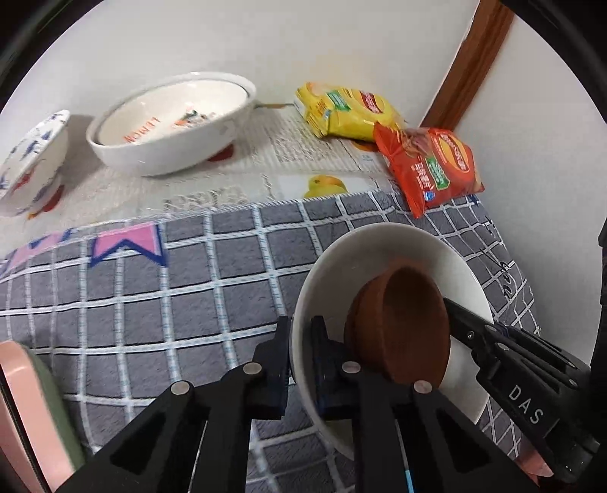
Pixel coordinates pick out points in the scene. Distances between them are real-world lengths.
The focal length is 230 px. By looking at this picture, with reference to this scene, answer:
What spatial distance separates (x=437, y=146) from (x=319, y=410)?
309 millimetres

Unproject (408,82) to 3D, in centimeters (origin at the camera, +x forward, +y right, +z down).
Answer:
(33.2, 22.4, -37.3)

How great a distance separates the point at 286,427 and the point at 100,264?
7.63 inches

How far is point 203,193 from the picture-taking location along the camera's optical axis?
19.5 cm

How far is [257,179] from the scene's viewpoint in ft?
0.71

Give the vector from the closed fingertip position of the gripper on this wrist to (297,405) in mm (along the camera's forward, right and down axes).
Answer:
(6, -1, 60)

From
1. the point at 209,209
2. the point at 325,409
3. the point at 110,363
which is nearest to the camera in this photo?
the point at 325,409

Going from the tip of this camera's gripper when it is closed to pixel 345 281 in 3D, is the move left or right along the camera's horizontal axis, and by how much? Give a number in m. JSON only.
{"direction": "right", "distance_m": 0.025}

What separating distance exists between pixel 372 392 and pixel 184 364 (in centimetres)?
12.7

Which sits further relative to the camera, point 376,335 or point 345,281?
point 345,281

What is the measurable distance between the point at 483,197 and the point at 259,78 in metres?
0.51

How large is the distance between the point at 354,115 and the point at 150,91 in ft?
0.93

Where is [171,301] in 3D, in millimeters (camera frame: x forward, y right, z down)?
(152, -94, 28)

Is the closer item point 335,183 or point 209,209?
point 209,209

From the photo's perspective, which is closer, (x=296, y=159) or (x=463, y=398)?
(x=463, y=398)

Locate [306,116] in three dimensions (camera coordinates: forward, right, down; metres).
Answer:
(0.280, 0.010, -0.206)

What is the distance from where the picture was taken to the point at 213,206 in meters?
0.19

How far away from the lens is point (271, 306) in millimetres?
165

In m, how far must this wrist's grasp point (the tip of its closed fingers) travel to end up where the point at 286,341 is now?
0.04

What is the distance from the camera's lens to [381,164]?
282 millimetres

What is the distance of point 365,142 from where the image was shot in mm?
304

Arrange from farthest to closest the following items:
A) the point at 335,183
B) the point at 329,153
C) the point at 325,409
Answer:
1. the point at 329,153
2. the point at 335,183
3. the point at 325,409

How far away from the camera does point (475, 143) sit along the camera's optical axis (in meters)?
0.36

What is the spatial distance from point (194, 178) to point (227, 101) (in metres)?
0.12

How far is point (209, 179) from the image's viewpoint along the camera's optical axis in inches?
8.06

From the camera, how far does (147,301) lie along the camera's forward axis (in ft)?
0.48

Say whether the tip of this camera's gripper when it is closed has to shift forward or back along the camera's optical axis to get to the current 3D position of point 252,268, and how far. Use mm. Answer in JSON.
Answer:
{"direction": "forward", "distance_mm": 45}
